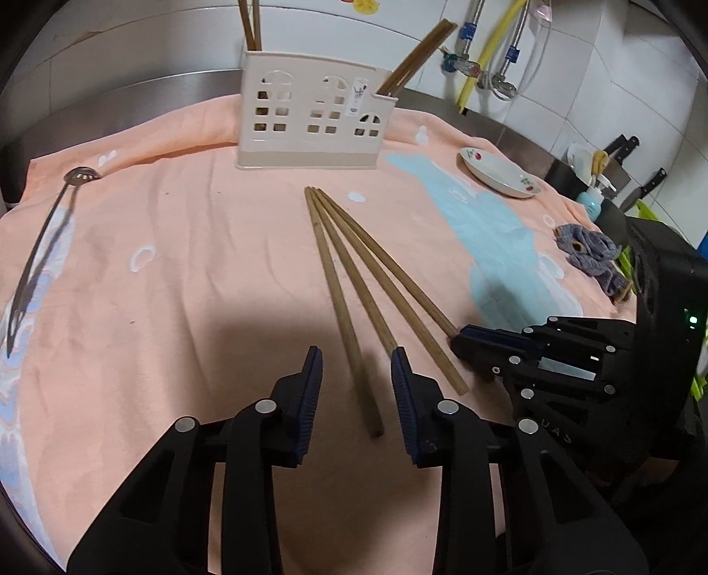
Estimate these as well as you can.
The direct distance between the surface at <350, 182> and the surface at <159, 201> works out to 22 cm.
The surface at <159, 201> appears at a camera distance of 21 cm.
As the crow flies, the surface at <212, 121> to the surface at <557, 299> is 48 cm.
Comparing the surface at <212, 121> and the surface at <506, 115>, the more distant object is the surface at <506, 115>.
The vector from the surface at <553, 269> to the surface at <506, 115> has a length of 52 cm.
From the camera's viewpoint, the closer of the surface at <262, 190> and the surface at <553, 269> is the surface at <262, 190>.
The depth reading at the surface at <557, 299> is 25 cm.
